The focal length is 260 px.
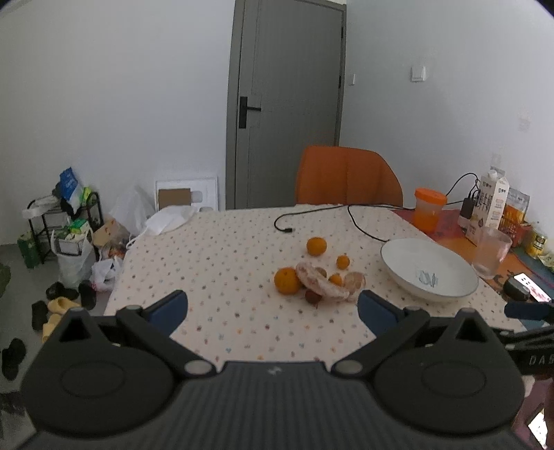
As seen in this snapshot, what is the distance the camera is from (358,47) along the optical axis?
57.45 inches

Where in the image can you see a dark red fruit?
[312, 297]

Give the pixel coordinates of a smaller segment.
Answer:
[355, 282]

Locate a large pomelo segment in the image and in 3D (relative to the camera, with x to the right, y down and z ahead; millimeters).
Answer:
(322, 282), at (67, 71, 344)

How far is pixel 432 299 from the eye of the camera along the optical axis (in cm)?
34.1

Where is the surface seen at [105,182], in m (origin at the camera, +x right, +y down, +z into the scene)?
(-1.248, -0.360, 1.593)

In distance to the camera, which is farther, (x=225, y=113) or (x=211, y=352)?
(x=225, y=113)

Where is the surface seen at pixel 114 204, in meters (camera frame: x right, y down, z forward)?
(-1.207, -0.202, 1.680)

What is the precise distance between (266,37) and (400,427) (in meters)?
2.017

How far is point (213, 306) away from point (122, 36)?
1.958m

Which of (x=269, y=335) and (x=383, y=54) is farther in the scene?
(x=383, y=54)

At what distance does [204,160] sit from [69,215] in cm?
110.1

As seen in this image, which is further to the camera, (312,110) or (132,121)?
(312,110)

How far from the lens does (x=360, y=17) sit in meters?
1.318

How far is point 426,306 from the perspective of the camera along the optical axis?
356mm

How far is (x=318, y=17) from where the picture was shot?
57.71 inches

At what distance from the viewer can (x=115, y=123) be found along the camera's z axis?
145.2cm

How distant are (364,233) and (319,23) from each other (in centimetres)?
185.5

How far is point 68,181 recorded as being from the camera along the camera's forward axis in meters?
1.333

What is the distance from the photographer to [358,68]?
4.958ft

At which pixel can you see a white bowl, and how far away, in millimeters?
(429, 268), 451 millimeters
